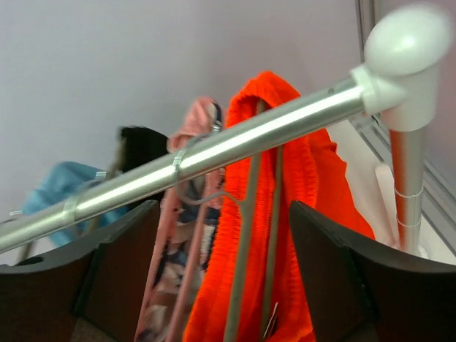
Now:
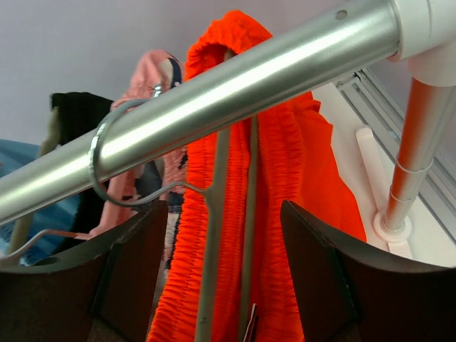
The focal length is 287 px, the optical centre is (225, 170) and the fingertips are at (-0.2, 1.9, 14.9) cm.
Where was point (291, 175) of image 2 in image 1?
[307, 198]
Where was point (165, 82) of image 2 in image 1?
[210, 121]
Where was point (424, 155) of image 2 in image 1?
[413, 182]
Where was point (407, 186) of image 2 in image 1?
[407, 210]
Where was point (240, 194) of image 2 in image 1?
[267, 212]
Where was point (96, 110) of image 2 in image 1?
[152, 142]
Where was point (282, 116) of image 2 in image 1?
[301, 151]
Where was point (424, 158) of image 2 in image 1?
[414, 185]
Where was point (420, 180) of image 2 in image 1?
[416, 203]
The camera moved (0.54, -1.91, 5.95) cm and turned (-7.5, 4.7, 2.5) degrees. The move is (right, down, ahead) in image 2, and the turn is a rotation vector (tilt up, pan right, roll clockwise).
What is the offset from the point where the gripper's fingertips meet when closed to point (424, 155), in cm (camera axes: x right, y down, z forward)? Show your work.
Match in image 1: (413, 182)
Lens distortion: small
Corrected for the turn = (413, 182) rotated by (7.5, -4.7, -2.5) degrees = (381, 137)
Disparity in x = 381 - 424 = -43 px
Pixels from centre = 381 - 225 = 156 px
Depth = (focal length * move right - pixels from centre * move ahead) / disparity = (287 * 0.54 - 156 * 5.95) / (-43) = (154.98 - 928.2) / (-43) = -773.22 / (-43) = 18.0 cm
Right of the camera: about 12.7 cm
Down from the camera: about -1.0 cm
Offset = (right, down, depth) - fingertips = (12.7, -1.0, 18.0) - (-0.2, 1.9, 14.9) = (12.9, -2.9, 3.1) cm
Would the fingertips close on that exact spot? no
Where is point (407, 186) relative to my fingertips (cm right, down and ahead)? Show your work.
Match in image 1: (407, 210)
Lens distortion: small
Corrected for the turn = (407, 210) rotated by (7.5, -4.7, -2.5) degrees = (375, 164)
Disparity in x = 375 - 407 = -32 px
Pixels from centre = 375 - 225 = 150 px
Depth = (focal length * move right - pixels from centre * move ahead) / disparity = (287 * 0.54 - 150 * 5.95) / (-32) = (154.98 - 892.5) / (-32) = -737.52 / (-32) = 23.0 cm
Right of the camera = (x - centre x) * depth / focal length = (407 - 225) * 23.0 / 287 = 14.6 cm
Down from the camera = (y - centre y) * depth / focal length = (186 - 170) * 23.0 / 287 = 1.3 cm
Offset = (right, down, depth) - fingertips = (14.6, 1.3, 23.0) - (-0.2, 1.9, 14.9) = (14.8, -0.6, 8.1) cm
Would the fingertips close on that exact spot? no
